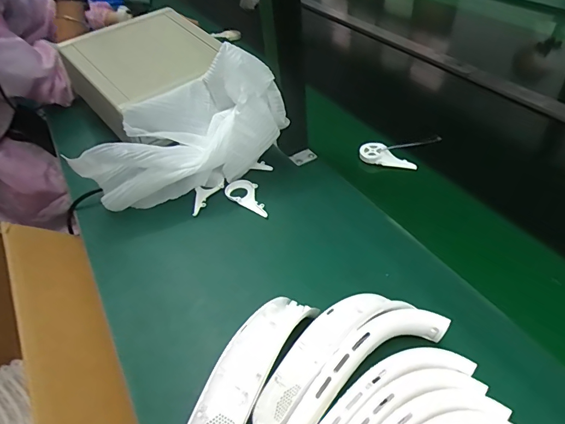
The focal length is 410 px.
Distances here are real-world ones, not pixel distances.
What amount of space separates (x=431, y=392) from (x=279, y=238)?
0.919 feet

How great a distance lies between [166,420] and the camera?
40.8 centimetres

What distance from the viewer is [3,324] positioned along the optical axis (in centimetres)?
64.9

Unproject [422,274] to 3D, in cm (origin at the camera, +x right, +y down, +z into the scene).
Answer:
(16.9, 7.6, 49.2)

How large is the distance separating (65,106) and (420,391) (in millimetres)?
892

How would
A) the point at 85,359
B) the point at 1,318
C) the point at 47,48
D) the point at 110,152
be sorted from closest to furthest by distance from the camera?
the point at 85,359 < the point at 110,152 < the point at 1,318 < the point at 47,48

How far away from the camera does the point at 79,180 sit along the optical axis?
0.62 m

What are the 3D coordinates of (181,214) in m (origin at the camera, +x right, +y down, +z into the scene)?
(-0.152, 0.004, 0.615)

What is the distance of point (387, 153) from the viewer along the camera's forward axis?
67.2 centimetres

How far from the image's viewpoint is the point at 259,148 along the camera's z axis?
2.086 ft

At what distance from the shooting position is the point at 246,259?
1.795 feet

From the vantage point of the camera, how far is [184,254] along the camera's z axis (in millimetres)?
563

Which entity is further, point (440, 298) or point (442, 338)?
point (440, 298)

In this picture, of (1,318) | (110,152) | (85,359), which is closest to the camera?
(85,359)

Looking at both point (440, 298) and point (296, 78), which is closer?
point (440, 298)

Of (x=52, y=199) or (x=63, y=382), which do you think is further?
(x=52, y=199)

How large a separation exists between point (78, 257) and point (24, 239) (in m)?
0.08

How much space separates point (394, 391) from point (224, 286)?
24.2cm

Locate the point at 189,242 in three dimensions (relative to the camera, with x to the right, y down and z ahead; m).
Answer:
(-0.131, 0.043, 0.576)

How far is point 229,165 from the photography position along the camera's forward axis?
0.64m

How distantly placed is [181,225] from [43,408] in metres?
0.28

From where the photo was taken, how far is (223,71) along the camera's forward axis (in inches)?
23.68

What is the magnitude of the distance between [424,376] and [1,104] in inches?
36.58
